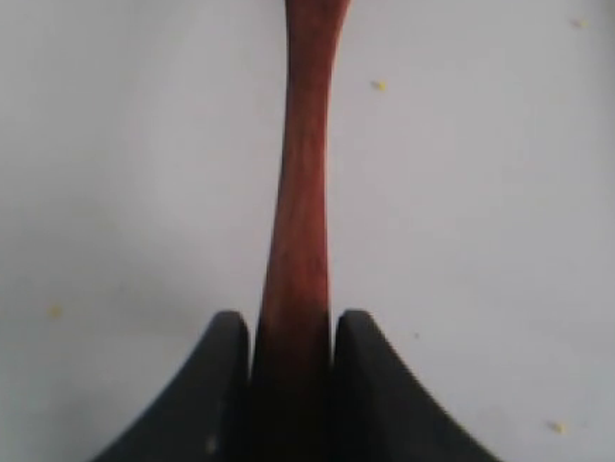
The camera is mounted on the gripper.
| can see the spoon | Yes. |
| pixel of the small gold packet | Can't see any small gold packet. |
